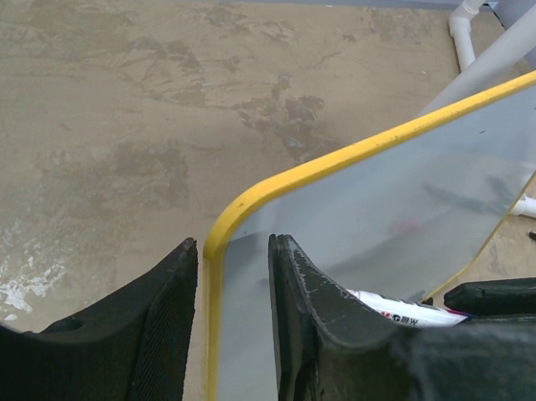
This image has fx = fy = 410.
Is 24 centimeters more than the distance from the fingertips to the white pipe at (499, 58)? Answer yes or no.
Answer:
No.
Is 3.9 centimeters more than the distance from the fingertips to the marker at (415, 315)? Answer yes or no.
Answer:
No.
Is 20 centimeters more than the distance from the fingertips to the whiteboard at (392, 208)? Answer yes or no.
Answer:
Yes.
